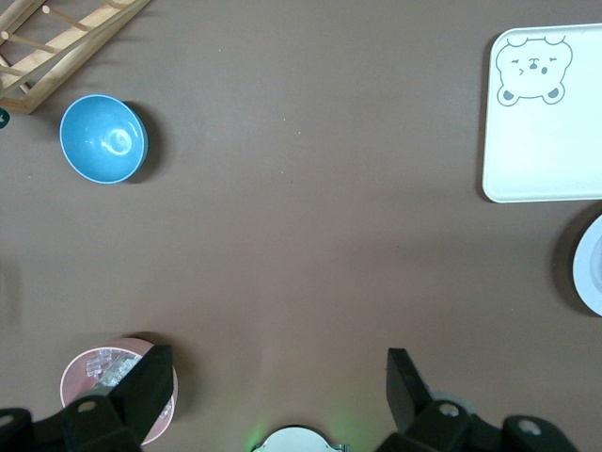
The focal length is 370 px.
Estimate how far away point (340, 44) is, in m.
0.572
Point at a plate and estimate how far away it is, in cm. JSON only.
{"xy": [588, 254], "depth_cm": 59.9}
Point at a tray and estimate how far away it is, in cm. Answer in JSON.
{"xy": [544, 96], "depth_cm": 57.6}
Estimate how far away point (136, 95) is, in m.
0.599
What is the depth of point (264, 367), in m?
0.695
